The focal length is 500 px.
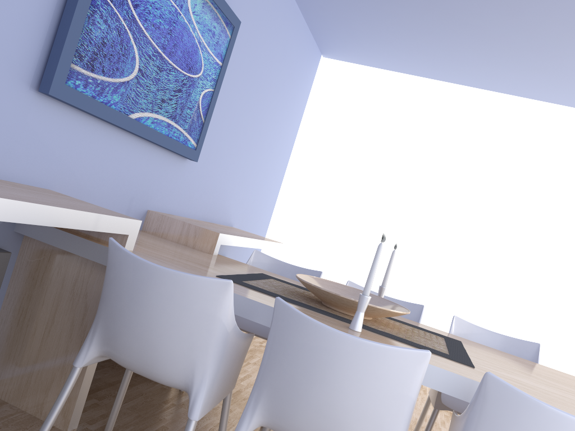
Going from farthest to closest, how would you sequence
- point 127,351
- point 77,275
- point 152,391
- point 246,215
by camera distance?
point 246,215, point 152,391, point 77,275, point 127,351

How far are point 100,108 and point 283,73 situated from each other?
7.43 feet

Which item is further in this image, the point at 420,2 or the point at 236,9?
the point at 420,2

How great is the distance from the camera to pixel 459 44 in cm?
380

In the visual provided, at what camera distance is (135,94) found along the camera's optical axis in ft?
7.58

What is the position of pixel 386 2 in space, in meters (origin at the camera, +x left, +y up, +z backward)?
(-0.70, 1.51, -3.52)

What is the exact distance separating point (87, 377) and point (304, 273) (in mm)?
1375

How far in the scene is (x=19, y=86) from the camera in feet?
5.90

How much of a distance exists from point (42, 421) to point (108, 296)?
0.74 m

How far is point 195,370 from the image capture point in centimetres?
147

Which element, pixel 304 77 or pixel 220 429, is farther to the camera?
pixel 304 77

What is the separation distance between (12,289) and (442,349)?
5.57 feet

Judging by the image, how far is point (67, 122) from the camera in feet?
6.75

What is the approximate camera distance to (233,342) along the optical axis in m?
1.58

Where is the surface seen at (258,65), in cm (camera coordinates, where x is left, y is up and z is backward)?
(21, 109, -362)

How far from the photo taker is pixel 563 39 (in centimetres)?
328

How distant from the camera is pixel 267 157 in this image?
170 inches

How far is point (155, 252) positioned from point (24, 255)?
510 mm

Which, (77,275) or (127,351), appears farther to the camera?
(77,275)

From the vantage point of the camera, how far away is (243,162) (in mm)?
3883

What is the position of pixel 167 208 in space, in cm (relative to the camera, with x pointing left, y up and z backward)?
(72, 4, -300)

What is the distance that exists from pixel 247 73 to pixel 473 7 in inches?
61.1

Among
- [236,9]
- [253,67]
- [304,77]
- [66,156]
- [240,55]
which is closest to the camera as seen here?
[66,156]
